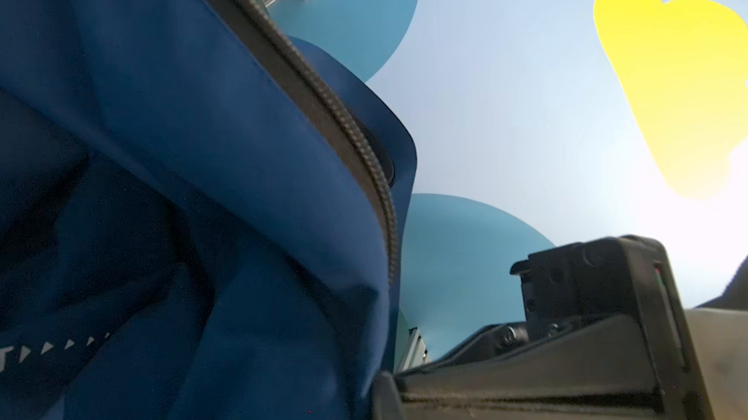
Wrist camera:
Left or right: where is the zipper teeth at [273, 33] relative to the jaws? left
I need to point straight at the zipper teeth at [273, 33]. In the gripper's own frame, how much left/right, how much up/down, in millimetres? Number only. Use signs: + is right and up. (-16, 77)
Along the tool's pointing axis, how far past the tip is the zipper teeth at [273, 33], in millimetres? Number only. 19
